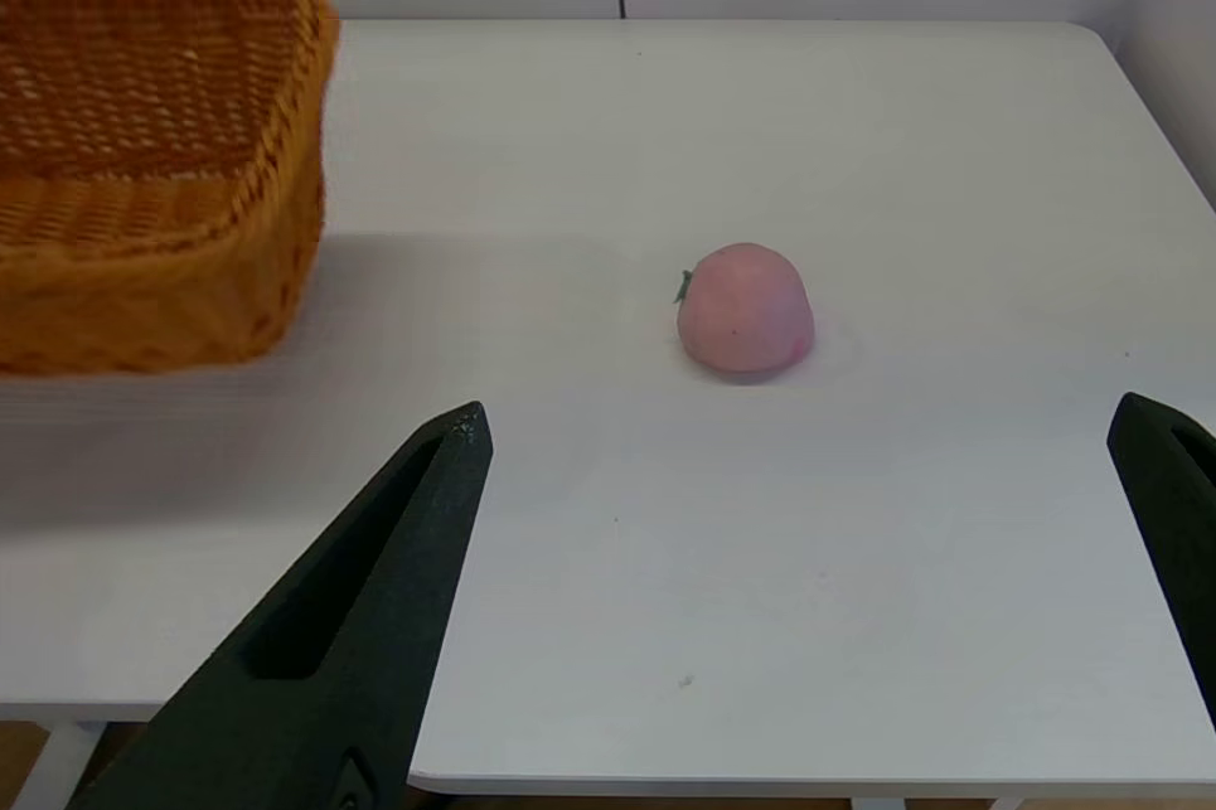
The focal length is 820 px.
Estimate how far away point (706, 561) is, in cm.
34.4
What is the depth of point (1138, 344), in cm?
42.6
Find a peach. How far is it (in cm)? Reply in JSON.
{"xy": [744, 308], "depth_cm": 38.7}
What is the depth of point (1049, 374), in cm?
41.2
